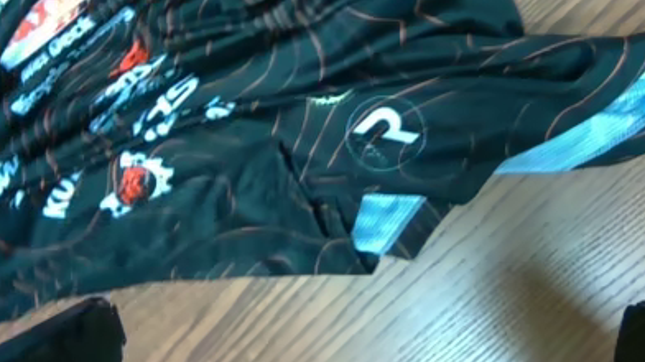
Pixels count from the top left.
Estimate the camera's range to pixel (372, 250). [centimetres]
The depth is 33.1 cm.
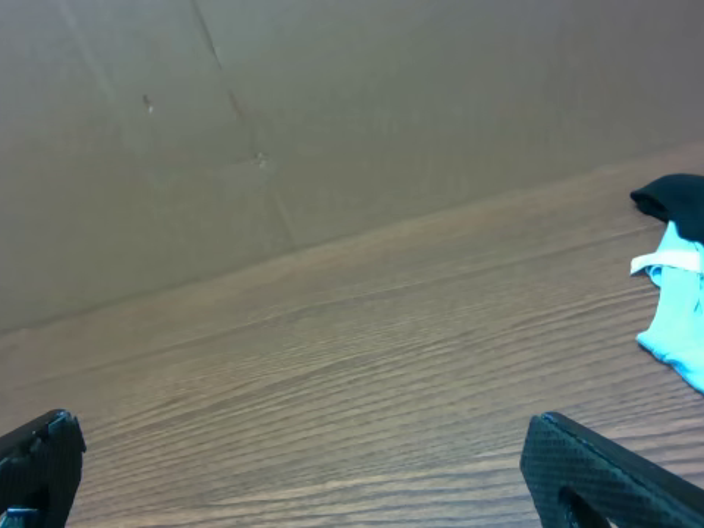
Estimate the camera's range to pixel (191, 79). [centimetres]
The depth is 53.2 cm.
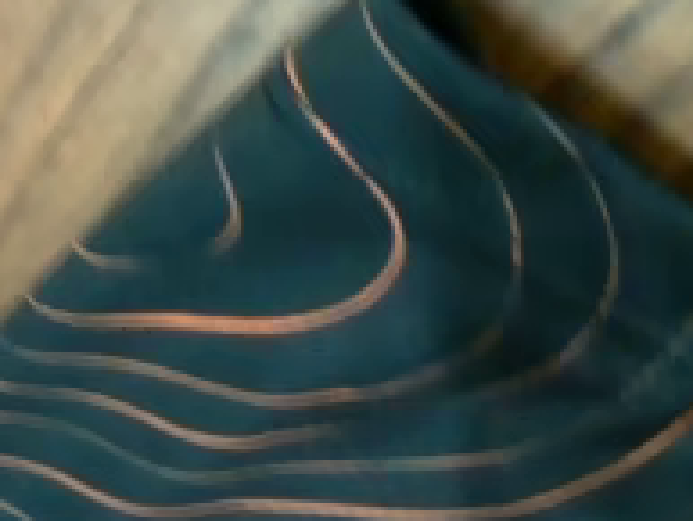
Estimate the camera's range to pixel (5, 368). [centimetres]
The depth is 16.9 cm.
